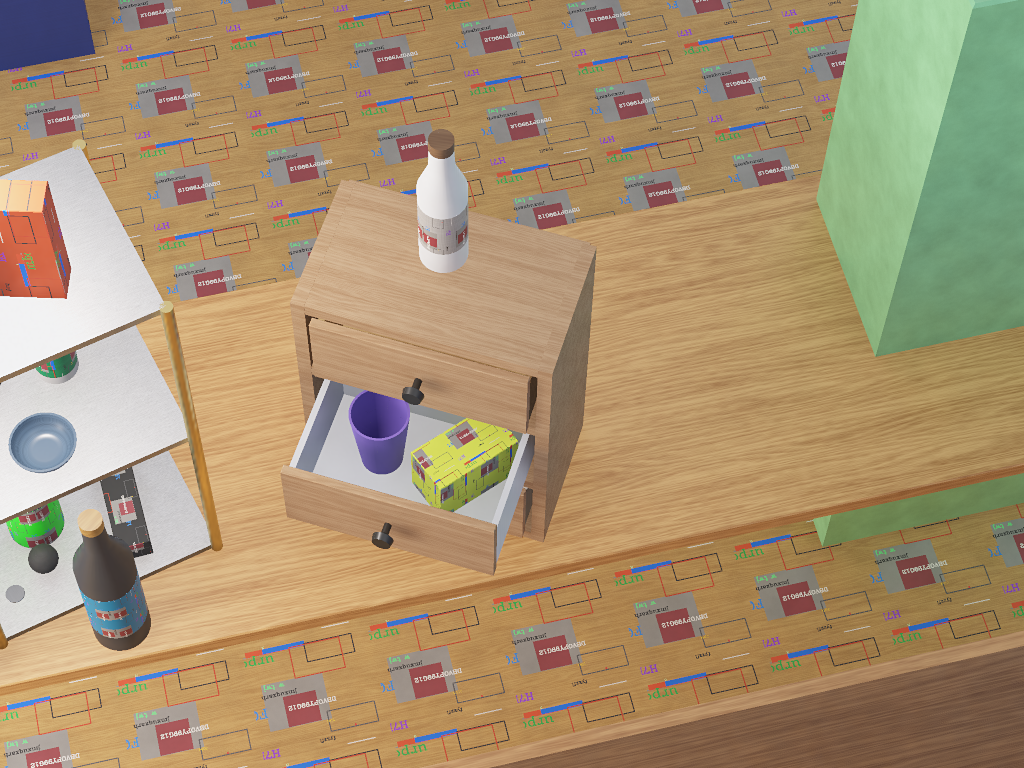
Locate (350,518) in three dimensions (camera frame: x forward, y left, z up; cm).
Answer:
(298.3, 20.1, -16.8)

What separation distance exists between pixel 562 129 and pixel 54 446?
5.287 ft

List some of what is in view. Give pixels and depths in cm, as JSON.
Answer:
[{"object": "bowl", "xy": [42, 442], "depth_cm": 291.8}, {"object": "bottle", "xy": [442, 207], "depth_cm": 276.9}]

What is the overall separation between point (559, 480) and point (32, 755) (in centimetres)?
103.8

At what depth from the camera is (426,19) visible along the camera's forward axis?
14.482ft

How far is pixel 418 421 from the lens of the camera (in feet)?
10.196

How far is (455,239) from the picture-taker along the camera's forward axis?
2.833 m

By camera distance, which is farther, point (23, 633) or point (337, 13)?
point (337, 13)

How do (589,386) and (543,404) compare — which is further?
(589,386)

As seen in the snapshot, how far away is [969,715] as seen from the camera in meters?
3.190

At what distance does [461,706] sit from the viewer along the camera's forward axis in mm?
3731

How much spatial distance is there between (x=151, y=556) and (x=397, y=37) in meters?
1.517

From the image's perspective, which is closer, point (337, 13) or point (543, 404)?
point (543, 404)

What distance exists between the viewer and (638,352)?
335.5 cm

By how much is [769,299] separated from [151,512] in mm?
919

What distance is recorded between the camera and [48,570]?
3.138 metres

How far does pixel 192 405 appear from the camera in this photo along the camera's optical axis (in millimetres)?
2861

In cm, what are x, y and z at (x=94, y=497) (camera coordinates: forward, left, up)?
(321.8, 56.1, -15.3)
